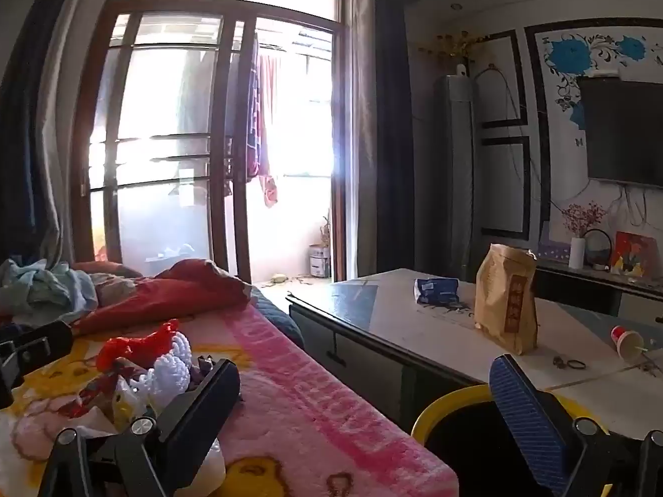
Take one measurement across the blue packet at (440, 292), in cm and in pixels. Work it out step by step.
Physical size ~ 15.4 cm
Endpoints: (414, 292), (457, 292)
Size in pixels = 457 - 414 = 43 px
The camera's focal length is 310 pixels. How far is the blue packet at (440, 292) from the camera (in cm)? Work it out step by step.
Distance from the camera = focal length * physical size / size in pixels = 310 * 15.4 / 43 = 111.0 cm
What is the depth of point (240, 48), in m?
1.445
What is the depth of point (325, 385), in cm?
35.8
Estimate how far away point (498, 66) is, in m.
1.915
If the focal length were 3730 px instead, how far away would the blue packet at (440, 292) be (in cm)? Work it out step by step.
Distance from the camera = focal length * physical size / size in pixels = 3730 * 15.4 / 43 = 1335.9 cm
